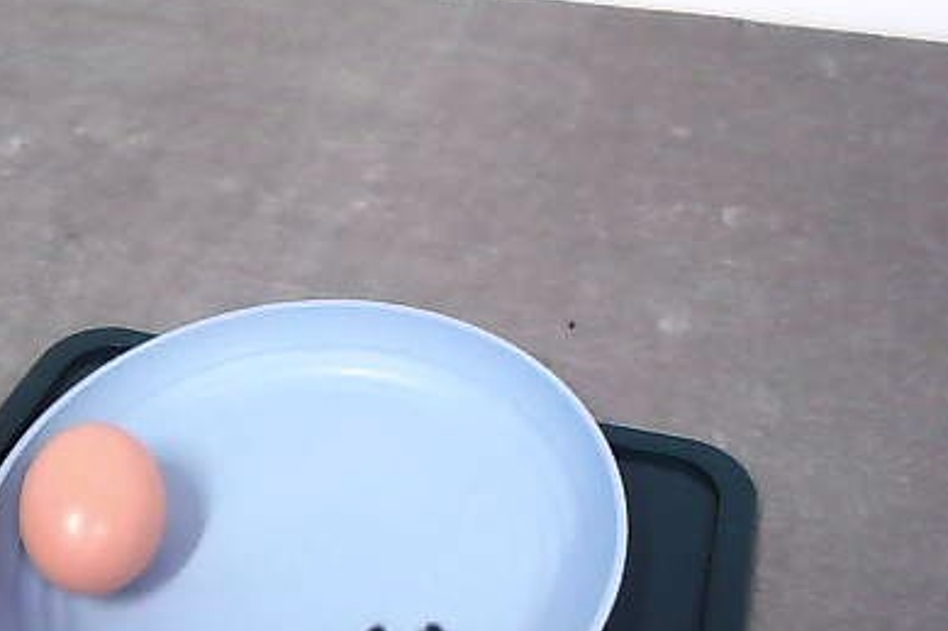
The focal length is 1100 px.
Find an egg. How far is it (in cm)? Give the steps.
Pixel: (91, 500)
Edge pixels: (92, 425), (92, 593)
Size in pixels = 593 − 425 = 168 px
Actual size ≈ 5.1 cm
Distance from the camera = focal length × actual size ÷ size in pixels = 1100 × 5.1 ÷ 168 = 33.4 cm
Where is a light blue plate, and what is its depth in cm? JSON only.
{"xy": [376, 464], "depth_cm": 37.7}
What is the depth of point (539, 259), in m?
0.48
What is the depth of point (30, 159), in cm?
53.6
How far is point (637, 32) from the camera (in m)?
0.62
